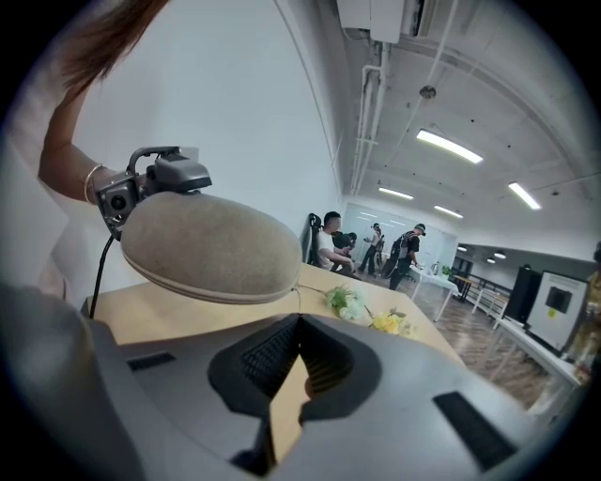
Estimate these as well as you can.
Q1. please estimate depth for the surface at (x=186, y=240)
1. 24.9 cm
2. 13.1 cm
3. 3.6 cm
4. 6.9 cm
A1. 4

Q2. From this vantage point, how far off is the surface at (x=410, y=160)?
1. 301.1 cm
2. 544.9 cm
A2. 1

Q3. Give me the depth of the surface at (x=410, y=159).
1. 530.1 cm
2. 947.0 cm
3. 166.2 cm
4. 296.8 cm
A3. 4

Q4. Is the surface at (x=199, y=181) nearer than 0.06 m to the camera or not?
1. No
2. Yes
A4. 1

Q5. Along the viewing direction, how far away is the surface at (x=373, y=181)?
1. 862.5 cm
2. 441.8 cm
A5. 2

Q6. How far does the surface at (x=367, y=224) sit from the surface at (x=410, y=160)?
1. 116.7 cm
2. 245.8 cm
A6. 2

